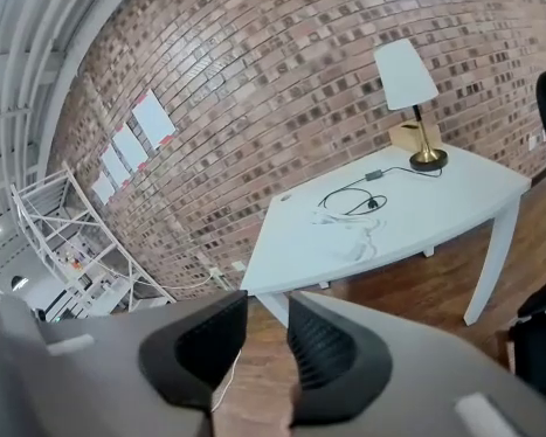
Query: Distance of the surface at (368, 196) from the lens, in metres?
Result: 0.504
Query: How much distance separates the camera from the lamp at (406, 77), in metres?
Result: 0.315
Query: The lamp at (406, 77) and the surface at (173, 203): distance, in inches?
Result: 51.7
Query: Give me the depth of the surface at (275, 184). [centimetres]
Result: 91.4
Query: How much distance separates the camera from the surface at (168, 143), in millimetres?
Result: 871
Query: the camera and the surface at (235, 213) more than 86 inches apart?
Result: No
